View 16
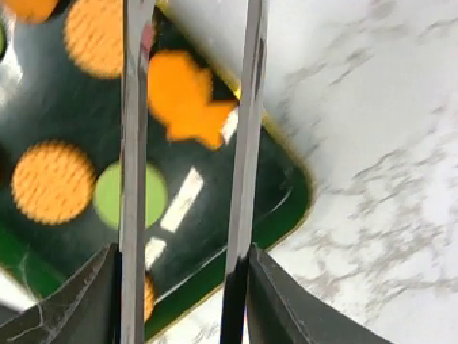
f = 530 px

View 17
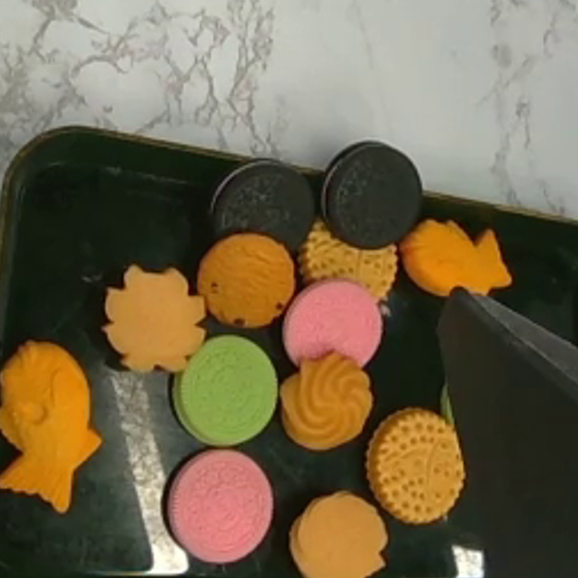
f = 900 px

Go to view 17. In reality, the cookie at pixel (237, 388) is 4.2 centimetres wide.
